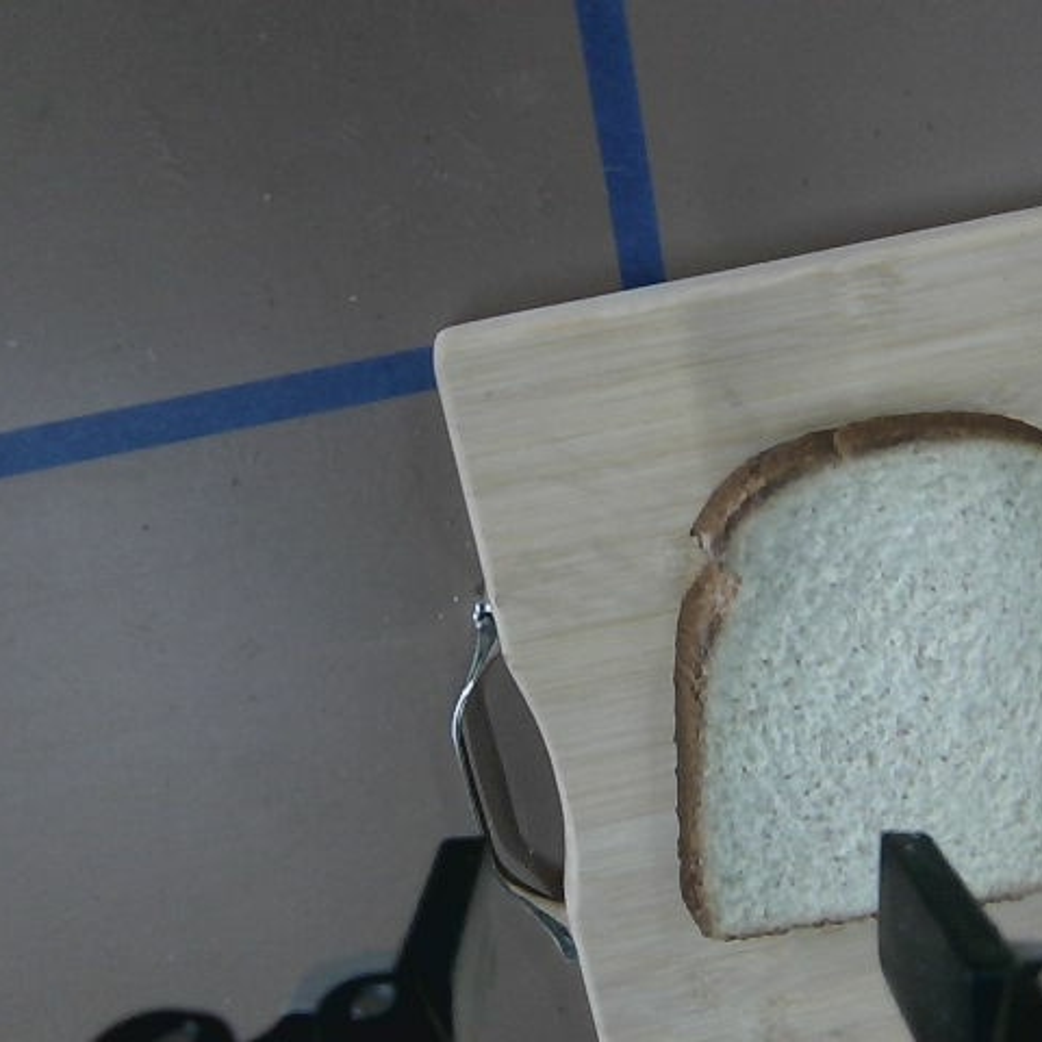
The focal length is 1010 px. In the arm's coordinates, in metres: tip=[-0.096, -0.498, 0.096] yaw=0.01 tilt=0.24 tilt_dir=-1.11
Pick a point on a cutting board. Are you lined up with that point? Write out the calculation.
Cutting board: pixel (600, 413)
Spot straight below the gripper: (617, 644)
Offset right in the image ≈ -0.003 m
Offset up in the image ≈ 0.057 m
Image right, in the arm's axes = (cos(yaw), sin(yaw)) = (cos(0.01), sin(0.01)) = (1.000, 0.010)
Image up, in the arm's axes = (-sin(yaw), cos(yaw)) = (-0.010, 1.000)
Move = offset right × image right + offset up × image up = -0.003 × (1.000, 0.010) + 0.057 × (-0.010, 1.000) = (-0.004, 0.057) m
Goal = tip + move = (-0.096, -0.498) + (-0.004, 0.057) = (-0.100, -0.441) m
Distance to move = √((-0.004)² + 0.057²) = 0.057 m
Lined up (within 0.02 m)? 0.057 ≥ 0.02, so no
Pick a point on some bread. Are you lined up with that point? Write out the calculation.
Bread: pixel (895, 630)
Spot straight below the gripper: (617, 644)
Offset right in the image ≈ 0.064 m
Offset up in the image ≈ 0.004 m
Image right, in the arm's axes = (cos(yaw), sin(yaw)) = (cos(0.01), sin(0.01)) = (1.000, 0.010)
Image up, in the arm's axes = (-sin(yaw), cos(yaw)) = (-0.010, 1.000)
Move = offset right × image right + offset up × image up = 0.064 × (1.000, 0.010) + 0.004 × (-0.010, 1.000) = (0.064, 0.005) m
Goal = tip + move = (-0.096, -0.498) + (0.064, 0.005) = (-0.032, -0.493) m
Distance to move = √(0.064² + 0.005²) = 0.064 m
Lined up (within 0.02 m)? 0.064 ≥ 0.02, so no
